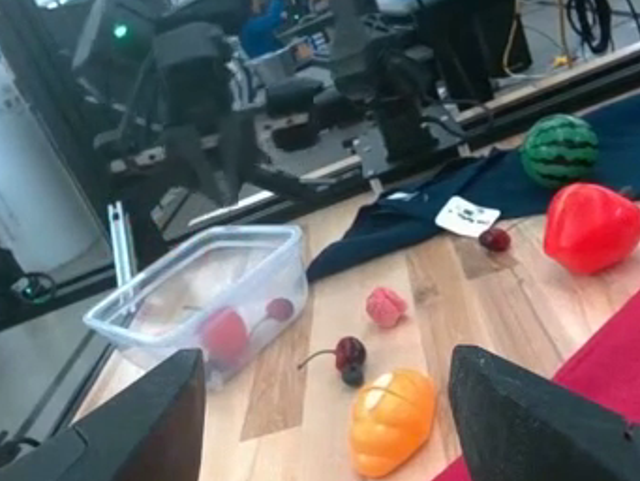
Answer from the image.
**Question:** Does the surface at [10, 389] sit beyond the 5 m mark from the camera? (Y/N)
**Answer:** N

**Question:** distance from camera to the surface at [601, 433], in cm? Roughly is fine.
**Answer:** About 7 cm

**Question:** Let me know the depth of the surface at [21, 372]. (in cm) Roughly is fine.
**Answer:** About 314 cm

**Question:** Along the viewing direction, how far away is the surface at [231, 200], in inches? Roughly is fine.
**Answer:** About 19 in

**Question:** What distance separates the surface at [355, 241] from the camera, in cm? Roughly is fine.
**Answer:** About 59 cm

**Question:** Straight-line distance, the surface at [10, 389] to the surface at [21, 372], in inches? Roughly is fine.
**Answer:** About 6 in

